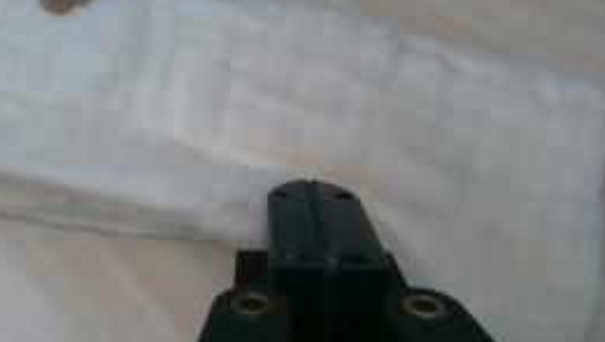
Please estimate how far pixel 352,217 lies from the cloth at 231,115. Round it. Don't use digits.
four centimetres
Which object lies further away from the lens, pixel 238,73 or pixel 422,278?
pixel 238,73
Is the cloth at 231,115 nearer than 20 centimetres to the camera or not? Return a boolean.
true
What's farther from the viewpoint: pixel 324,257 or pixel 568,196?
pixel 568,196
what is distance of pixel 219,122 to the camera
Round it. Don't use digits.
eleven centimetres
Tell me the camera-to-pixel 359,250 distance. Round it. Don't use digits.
eight centimetres
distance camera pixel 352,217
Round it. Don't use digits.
nine centimetres
